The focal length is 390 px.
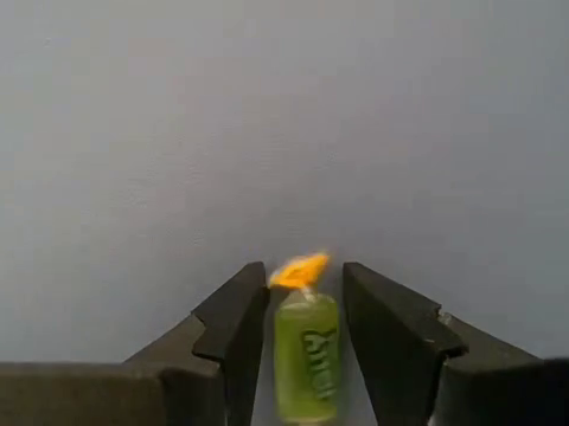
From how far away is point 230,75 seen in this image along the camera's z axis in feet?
0.338

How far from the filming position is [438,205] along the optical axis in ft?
0.354

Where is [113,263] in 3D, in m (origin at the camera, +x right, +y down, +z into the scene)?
(-0.045, 0.013, 0.098)

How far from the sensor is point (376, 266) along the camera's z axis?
0.106m

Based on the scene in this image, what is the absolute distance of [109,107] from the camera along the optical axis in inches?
3.91

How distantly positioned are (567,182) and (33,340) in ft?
0.497

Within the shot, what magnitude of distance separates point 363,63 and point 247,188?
0.155ft

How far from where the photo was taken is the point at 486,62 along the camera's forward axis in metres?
0.111

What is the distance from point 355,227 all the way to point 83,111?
0.258ft

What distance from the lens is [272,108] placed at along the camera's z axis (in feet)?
0.341

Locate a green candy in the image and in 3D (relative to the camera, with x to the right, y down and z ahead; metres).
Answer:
[306,355], at (0.005, 0.036, 0.098)

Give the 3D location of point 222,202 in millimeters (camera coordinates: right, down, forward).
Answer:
(-17, -3, 102)

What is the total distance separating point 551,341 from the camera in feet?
0.361

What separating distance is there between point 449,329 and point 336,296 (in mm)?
40

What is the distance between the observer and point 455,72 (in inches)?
4.32
